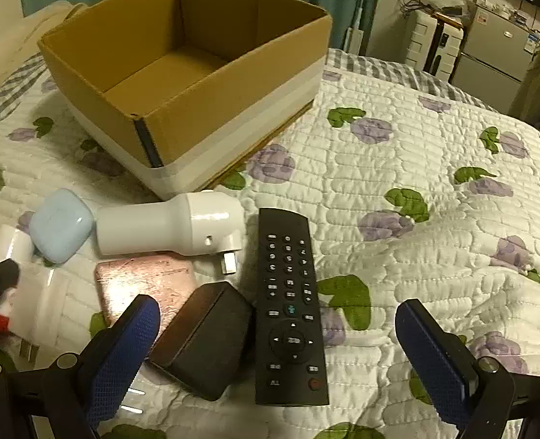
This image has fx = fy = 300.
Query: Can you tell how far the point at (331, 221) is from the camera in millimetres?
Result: 244 millimetres.
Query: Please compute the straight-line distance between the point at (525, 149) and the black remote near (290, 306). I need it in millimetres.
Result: 343 millimetres.
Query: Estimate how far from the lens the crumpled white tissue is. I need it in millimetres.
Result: I can't spot any crumpled white tissue.
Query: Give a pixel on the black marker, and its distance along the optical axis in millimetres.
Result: I can't find the black marker in this picture.
